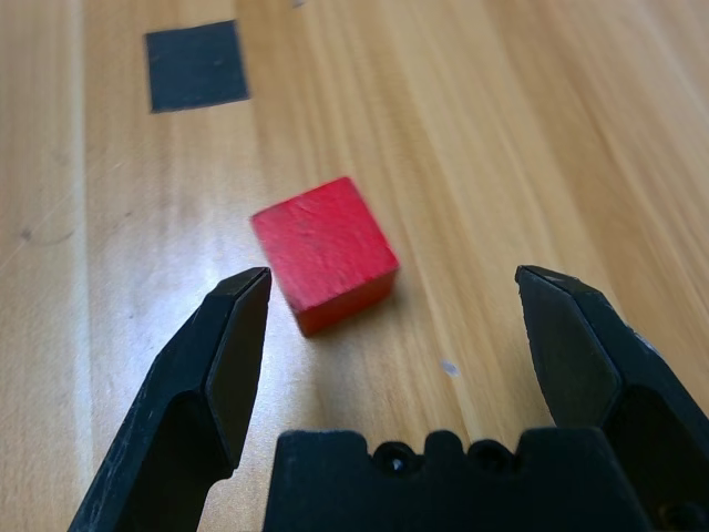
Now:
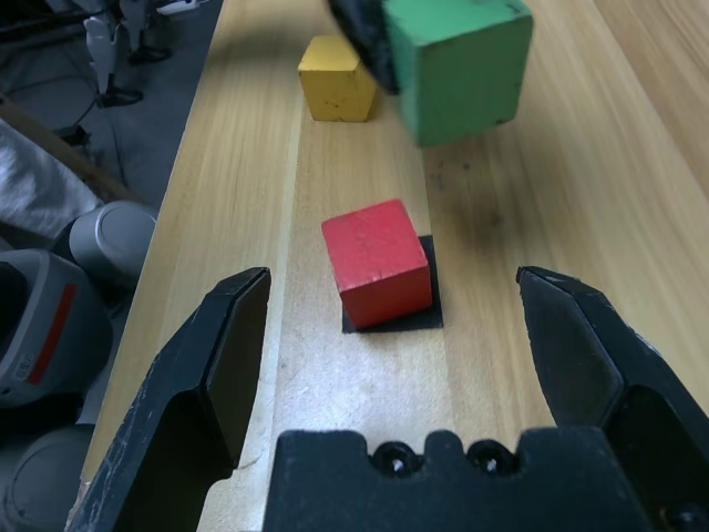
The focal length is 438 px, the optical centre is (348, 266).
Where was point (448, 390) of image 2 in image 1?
[257, 141]
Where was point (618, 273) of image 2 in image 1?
[402, 36]
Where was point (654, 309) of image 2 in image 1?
[428, 62]
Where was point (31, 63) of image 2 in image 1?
out of view
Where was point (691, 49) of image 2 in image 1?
out of view
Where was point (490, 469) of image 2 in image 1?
on the gripper
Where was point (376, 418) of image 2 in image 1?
[191, 171]
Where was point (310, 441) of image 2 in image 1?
on the gripper
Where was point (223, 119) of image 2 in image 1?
out of view
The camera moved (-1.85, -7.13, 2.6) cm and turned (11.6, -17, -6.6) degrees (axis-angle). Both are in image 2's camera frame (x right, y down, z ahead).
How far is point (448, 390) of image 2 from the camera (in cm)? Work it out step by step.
In image 1: (257, 141)
Lens distortion: small
With the camera's turn undone = (257, 141) rotated by (-11.6, 17, 6.6) degrees = (399, 232)
Parallax in y = 232 − 390 = -158 px
Pixels from centre = 232 − 266 = -34 px
Depth = (focal length × move down − pixels from centre × move ahead) ÷ parallax = (438 × (-7.13) − (-34) × 2.6) ÷ (-158) = (-3122.94 − (-88.4)) ÷ (-158) = -3034.54 ÷ (-158) = 19.2 cm
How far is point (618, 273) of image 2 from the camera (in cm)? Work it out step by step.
In image 1: (402, 36)
Lens distortion: small
With the camera's turn undone = (402, 36) rotated by (-11.6, 17, 6.6) degrees = (555, 140)
Parallax in y = 140 − 273 = -133 px
Pixels from centre = 140 − 266 = -126 px
Depth = (focal length × move down − pixels from centre × move ahead) ÷ parallax = (438 × (-7.13) − (-126) × 2.6) ÷ (-133) = (-3122.94 − (-327.6)) ÷ (-133) = -2795.34 ÷ (-133) = 21.0 cm
